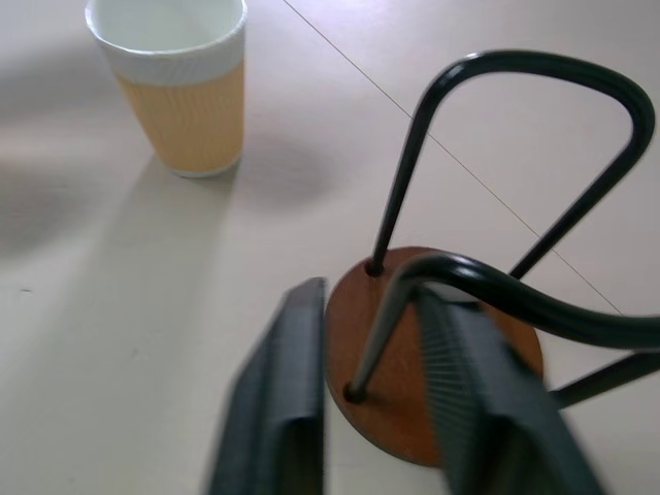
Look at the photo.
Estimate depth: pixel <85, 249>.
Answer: 8.6 in
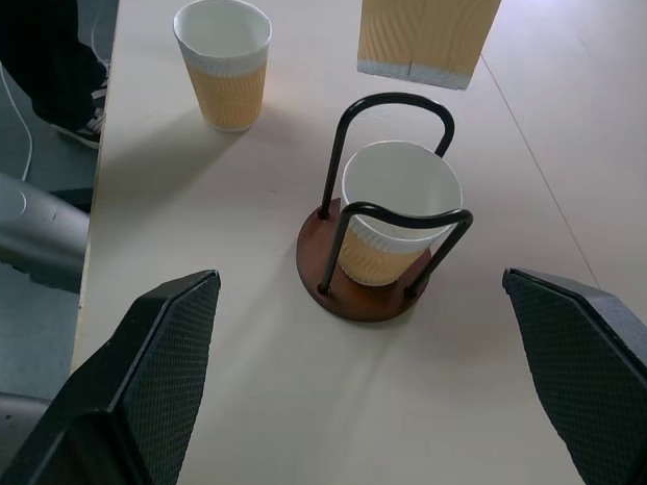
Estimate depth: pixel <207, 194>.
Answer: 13.1 in
